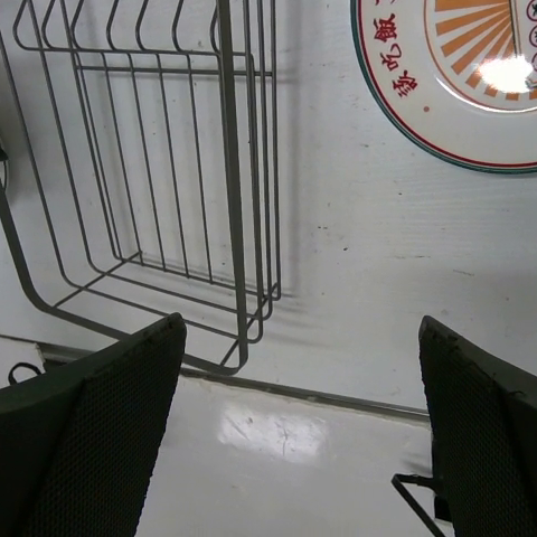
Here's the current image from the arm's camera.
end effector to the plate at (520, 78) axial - 7.1 inches
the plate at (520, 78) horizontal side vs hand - Right
